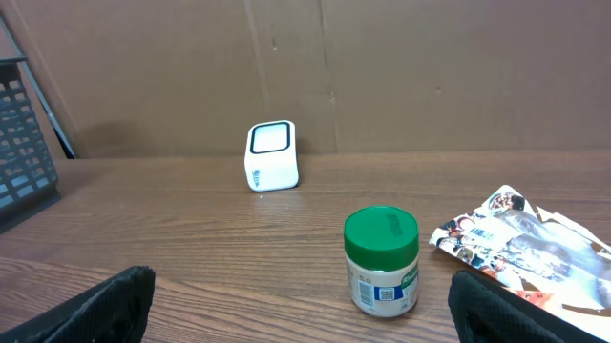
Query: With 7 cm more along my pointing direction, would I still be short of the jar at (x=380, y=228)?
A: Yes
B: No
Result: A
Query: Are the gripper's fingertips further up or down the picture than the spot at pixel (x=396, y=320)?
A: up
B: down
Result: A
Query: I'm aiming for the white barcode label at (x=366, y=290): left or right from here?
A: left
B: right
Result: B
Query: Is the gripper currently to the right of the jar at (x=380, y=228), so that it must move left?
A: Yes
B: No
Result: B
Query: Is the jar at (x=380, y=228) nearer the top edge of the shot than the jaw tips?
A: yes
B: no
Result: A
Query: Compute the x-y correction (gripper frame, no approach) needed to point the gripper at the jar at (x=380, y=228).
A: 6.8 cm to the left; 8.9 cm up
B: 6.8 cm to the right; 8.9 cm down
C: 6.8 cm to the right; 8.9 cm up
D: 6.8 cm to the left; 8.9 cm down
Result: B
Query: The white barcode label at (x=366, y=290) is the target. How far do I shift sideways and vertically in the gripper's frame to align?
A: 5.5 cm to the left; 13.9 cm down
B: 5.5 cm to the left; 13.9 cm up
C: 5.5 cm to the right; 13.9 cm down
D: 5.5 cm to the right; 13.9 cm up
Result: C
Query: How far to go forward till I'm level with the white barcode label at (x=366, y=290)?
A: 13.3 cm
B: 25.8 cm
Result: A
